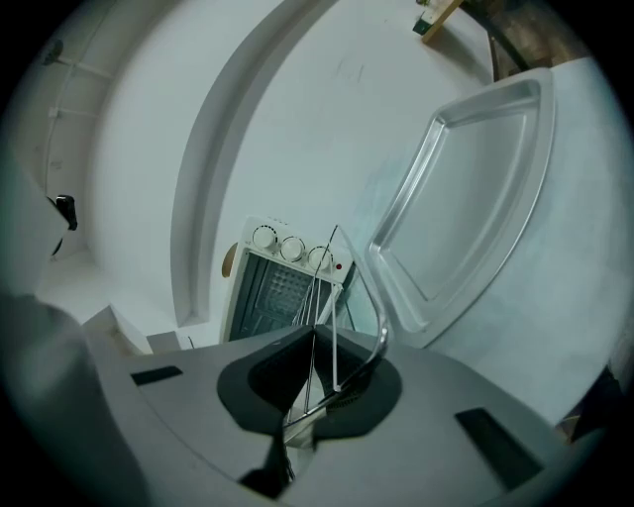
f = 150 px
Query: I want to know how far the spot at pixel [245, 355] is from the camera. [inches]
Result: 2.2 inches
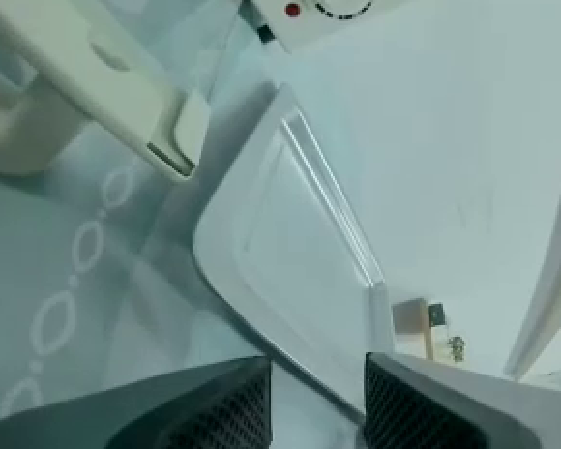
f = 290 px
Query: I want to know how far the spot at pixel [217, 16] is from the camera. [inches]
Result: 7.5 inches
